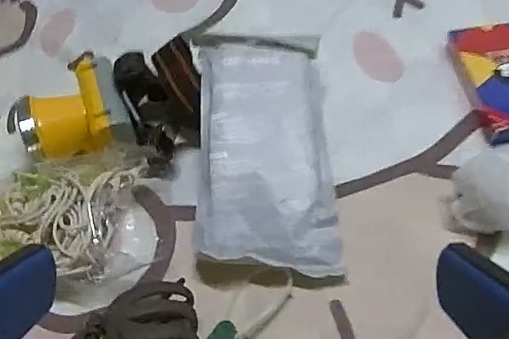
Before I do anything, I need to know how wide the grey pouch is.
6.8 centimetres
